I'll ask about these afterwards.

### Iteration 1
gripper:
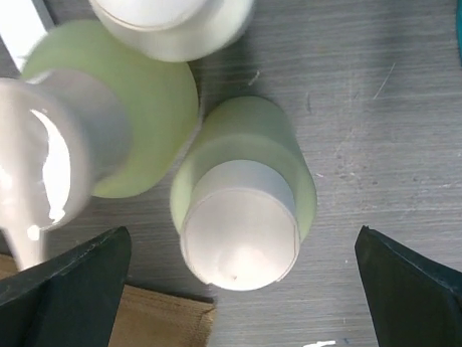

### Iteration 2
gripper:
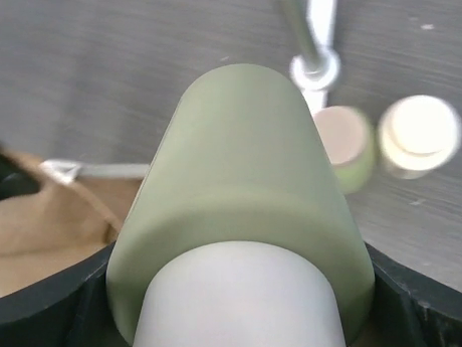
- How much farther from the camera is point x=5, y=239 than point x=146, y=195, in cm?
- 32.3 centimeters
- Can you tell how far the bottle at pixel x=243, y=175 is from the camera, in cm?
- 9.5 centimeters
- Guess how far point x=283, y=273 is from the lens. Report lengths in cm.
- 8.2 centimeters
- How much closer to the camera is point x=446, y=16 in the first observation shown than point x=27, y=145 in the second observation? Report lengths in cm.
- 41.2 centimeters
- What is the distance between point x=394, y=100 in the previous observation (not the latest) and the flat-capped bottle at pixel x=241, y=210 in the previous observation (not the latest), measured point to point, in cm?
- 18.9 centimeters
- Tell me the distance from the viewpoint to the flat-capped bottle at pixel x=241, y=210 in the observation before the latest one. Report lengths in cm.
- 14.7 centimeters
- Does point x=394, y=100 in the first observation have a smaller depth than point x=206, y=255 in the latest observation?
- no
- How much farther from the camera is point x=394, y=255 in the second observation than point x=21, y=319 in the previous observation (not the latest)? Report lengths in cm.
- 37.7 centimeters
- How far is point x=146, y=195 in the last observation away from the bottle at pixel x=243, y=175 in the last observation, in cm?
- 2.7 centimeters
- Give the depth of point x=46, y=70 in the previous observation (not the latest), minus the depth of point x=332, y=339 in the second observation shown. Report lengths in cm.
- 7.1 centimeters
